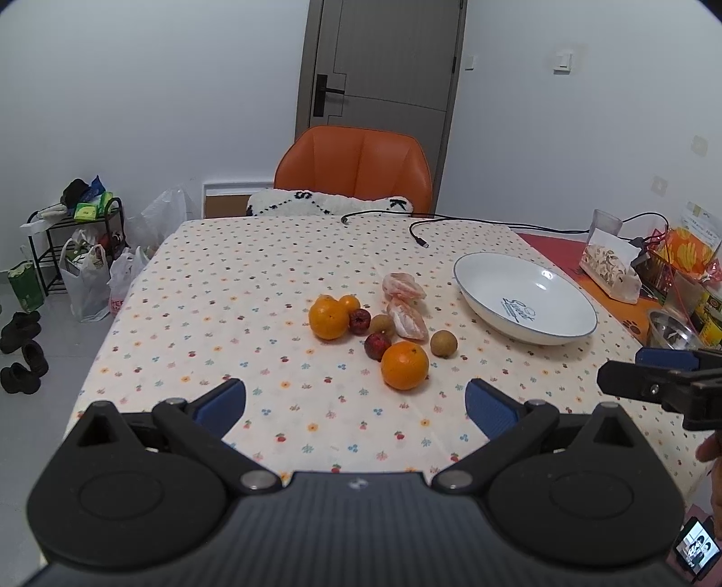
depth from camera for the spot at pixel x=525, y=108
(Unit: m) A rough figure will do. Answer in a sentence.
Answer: The camera is separated from the spot at pixel x=525, y=108 by 1.15 m.
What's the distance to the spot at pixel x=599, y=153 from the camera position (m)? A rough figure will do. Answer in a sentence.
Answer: Relative to the camera, the spot at pixel x=599, y=153 sits at a depth of 0.84 m.
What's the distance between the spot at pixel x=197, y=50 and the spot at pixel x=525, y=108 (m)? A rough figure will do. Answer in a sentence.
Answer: As the crow flies, the spot at pixel x=197, y=50 to the spot at pixel x=525, y=108 is 1.60 m.
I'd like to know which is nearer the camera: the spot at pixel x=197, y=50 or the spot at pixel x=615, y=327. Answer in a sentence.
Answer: When the spot at pixel x=197, y=50 and the spot at pixel x=615, y=327 are compared by distance to the camera, the closer is the spot at pixel x=615, y=327.
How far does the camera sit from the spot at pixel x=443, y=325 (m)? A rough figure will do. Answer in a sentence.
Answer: The spot at pixel x=443, y=325 lies at roughly 0.38 m from the camera.
